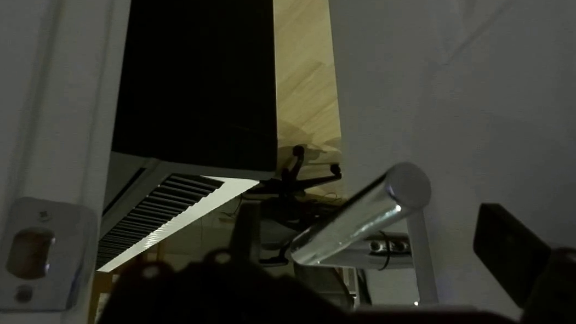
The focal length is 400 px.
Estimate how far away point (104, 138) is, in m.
0.254
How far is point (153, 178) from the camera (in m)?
0.648
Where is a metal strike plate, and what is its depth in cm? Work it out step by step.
Location: (50, 235)
Edges: (36, 310), (55, 201)
Size in the image = sqrt((55 - 36)^2 + (310 - 201)^2) = 111 px
Real size: about 5.6 cm
Depth = focal length * real size / size in the image = 400 * 5.6 / 111 = 20.2 cm
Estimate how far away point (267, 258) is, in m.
2.925
